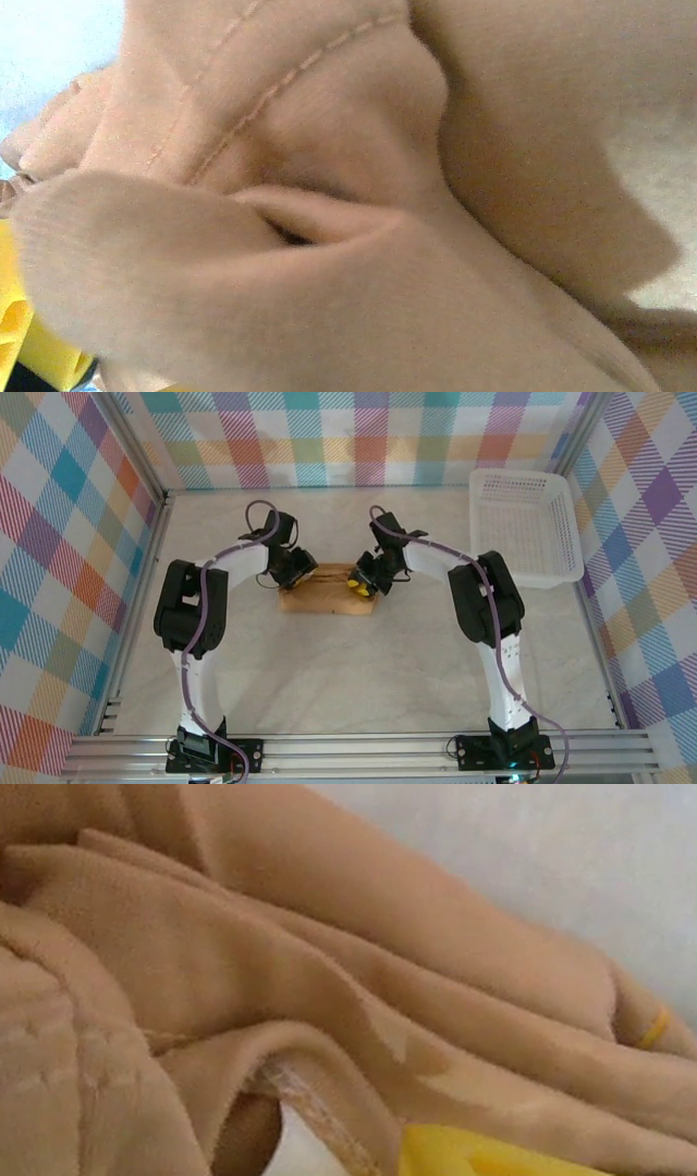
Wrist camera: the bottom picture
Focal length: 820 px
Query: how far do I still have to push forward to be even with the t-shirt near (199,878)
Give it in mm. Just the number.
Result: 10
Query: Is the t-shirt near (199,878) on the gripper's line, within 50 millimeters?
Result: Yes.
